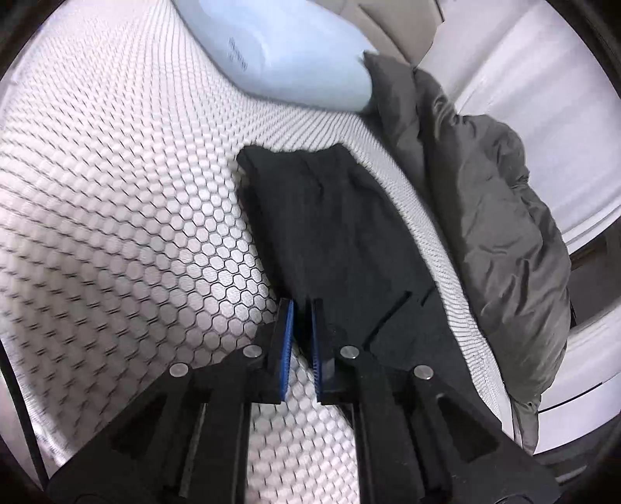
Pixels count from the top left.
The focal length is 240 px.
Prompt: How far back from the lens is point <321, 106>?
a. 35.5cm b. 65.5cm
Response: a. 35.5cm

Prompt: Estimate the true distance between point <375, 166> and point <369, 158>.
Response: 1.8cm

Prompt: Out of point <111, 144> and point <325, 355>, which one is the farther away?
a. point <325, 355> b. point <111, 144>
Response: b. point <111, 144>

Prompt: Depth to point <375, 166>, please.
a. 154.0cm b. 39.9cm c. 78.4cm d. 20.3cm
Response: b. 39.9cm

